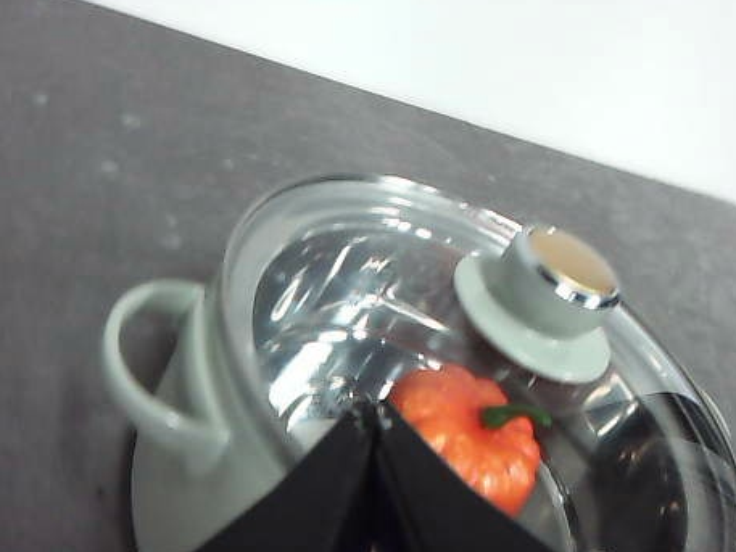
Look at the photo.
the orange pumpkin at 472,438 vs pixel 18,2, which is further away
pixel 18,2
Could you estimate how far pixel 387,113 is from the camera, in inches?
32.1 in
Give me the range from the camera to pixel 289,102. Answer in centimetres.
72.6 cm
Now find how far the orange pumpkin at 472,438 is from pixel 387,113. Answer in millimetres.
559 mm
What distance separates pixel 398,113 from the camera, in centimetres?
83.1 cm
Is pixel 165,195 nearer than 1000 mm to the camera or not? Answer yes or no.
yes
